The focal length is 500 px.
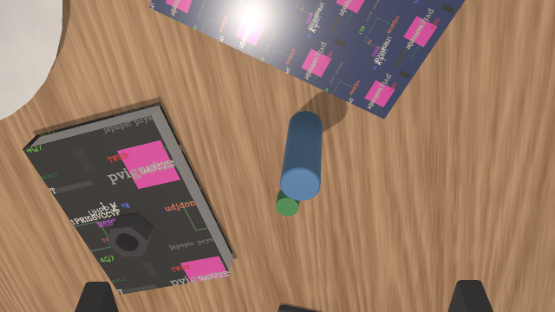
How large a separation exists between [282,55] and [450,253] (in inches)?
9.56

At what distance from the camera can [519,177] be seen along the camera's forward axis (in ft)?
1.32

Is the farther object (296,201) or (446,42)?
(296,201)

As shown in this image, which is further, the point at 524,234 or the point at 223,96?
the point at 524,234

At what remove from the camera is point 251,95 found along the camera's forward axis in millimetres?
386

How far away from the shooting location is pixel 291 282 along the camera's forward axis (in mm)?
491

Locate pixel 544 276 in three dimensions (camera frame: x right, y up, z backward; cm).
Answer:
(24.2, -10.9, -45.7)

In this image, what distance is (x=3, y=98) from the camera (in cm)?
39.1

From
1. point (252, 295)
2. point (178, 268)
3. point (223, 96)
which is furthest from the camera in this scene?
point (252, 295)

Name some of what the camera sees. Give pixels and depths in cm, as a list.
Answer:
- cylinder (303, 157): 33.2 cm
- cap (286, 204): 42.1 cm
- book (132, 183): 41.3 cm

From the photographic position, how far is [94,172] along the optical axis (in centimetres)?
41.0

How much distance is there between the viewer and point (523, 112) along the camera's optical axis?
1.224 ft

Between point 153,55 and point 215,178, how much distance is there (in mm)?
116

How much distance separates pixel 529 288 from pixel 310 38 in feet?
1.04

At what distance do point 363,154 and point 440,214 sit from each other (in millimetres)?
90

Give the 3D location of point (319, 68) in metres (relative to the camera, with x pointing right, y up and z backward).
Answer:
(0.029, 0.061, -0.348)

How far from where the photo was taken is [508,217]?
0.42 metres

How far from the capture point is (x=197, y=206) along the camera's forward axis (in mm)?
426
